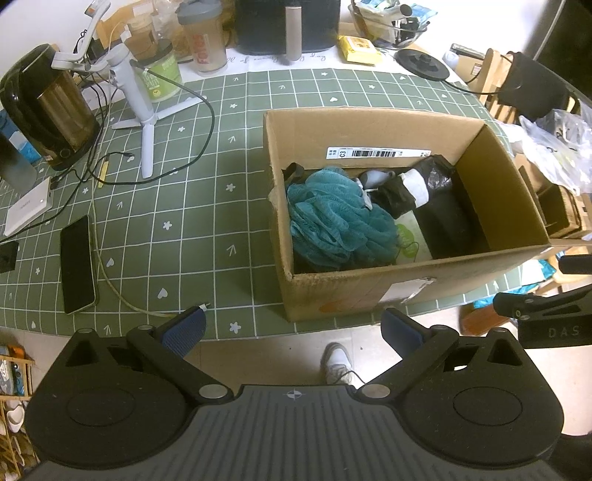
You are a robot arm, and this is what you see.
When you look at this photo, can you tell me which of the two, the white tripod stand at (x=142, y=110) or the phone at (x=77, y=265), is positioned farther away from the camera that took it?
I think the white tripod stand.
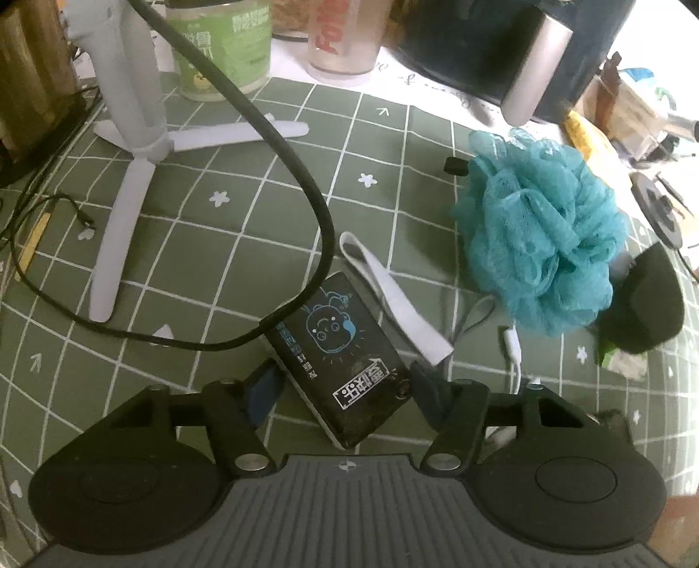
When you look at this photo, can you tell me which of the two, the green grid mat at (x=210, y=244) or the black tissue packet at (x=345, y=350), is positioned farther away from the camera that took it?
I think the green grid mat.
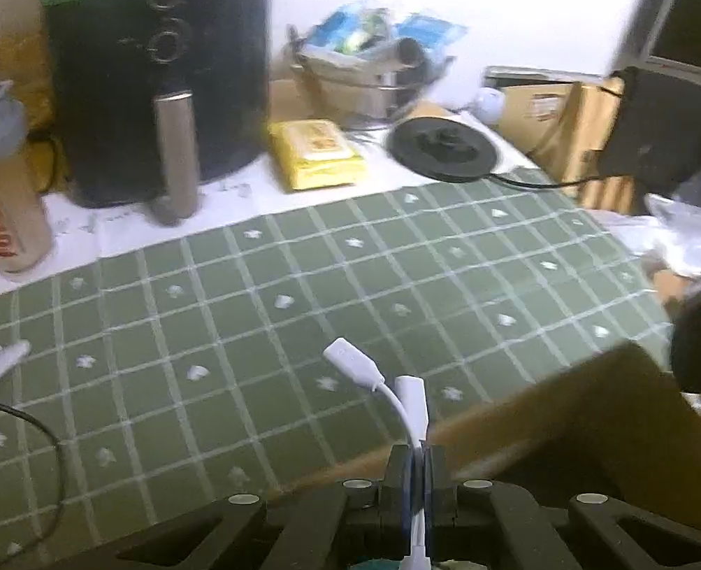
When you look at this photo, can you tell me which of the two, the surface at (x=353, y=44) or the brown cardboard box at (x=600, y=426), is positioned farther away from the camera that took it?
I think the surface at (x=353, y=44).
